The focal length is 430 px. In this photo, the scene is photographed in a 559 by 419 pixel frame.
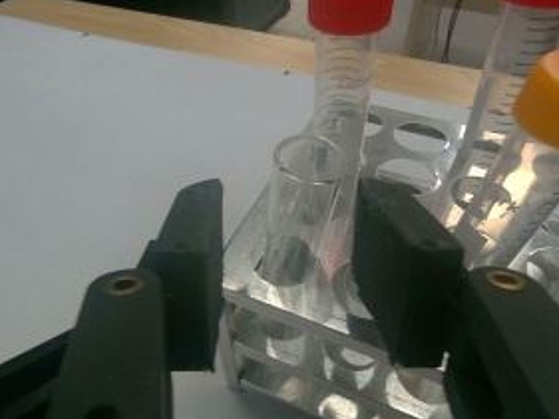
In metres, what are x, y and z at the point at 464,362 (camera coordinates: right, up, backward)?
(0.032, -0.026, -0.075)

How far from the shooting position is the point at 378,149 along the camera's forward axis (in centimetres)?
15.4

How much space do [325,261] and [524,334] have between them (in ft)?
0.191

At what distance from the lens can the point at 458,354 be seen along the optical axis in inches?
3.02

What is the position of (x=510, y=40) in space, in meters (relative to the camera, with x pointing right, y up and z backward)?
(0.063, 0.046, -0.123)

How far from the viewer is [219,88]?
0.326 metres

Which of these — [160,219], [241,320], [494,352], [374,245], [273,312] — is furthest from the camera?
[160,219]

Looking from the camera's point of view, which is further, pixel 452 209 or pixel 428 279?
pixel 452 209

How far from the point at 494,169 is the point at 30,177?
25.3cm

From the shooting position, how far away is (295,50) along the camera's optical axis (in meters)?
0.413

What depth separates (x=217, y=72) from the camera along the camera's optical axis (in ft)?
1.122

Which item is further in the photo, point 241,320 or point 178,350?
point 241,320

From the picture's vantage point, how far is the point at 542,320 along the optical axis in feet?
0.214

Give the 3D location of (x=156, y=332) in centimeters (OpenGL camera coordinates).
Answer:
(-1.8, -1.8, -6.1)

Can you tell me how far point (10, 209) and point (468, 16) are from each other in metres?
2.322

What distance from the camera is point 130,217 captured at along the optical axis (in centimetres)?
23.1

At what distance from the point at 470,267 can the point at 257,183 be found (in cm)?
16.7

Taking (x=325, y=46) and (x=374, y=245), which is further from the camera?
(x=325, y=46)

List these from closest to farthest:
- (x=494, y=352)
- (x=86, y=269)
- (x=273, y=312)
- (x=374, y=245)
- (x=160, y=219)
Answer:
(x=494, y=352) → (x=374, y=245) → (x=273, y=312) → (x=86, y=269) → (x=160, y=219)

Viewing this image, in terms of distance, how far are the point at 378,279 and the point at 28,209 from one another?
0.218 metres

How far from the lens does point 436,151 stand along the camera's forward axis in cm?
15.3

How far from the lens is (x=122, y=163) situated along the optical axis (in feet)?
0.865

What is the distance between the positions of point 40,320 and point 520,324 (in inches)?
7.51
